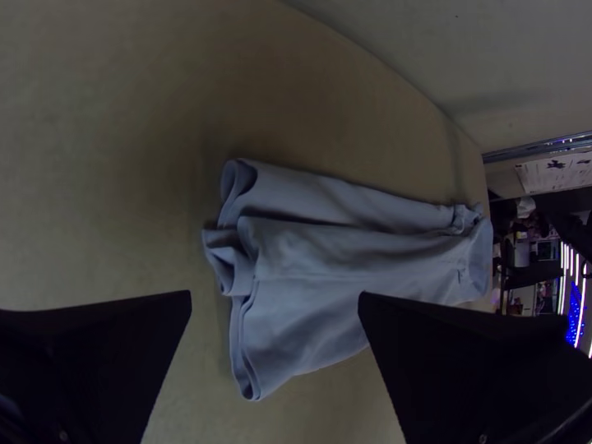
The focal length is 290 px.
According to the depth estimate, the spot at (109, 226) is 0.146 m from the camera.
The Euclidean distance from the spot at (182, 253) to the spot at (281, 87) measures 0.175 m.
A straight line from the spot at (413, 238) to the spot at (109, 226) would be 0.328 m long.
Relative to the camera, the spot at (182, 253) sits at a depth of 0.175 m.
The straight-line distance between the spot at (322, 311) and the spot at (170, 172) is 0.169 m.
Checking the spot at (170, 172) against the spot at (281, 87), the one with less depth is the spot at (170, 172).
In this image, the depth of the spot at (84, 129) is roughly 0.136 m.
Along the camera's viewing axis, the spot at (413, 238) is 0.342 m out.
